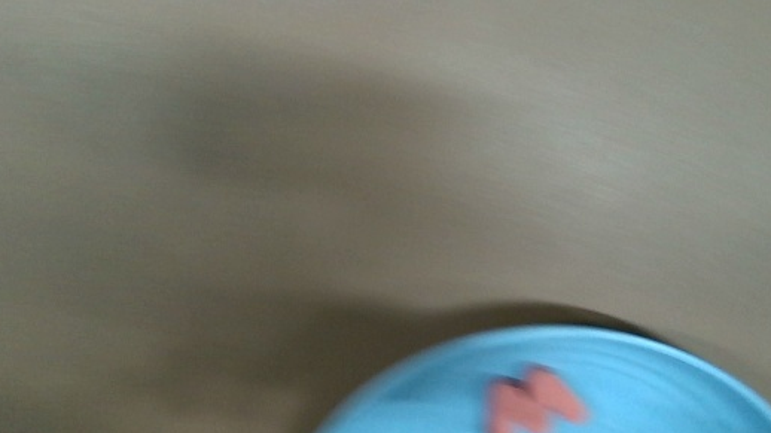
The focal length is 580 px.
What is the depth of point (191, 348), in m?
0.223
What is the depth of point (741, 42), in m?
0.187
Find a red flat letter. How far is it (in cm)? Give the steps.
Location: (532, 405)
Opposite edges: (485, 419), (571, 389)
Apparent span = √((571 − 485)² + (419 − 389)²) = 91 px
True span ≈ 3.3 cm
Distance from the camera = focal length × true span / apparent span = 580 × 3.3 / 91 = 21.0 cm
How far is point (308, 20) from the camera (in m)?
0.194
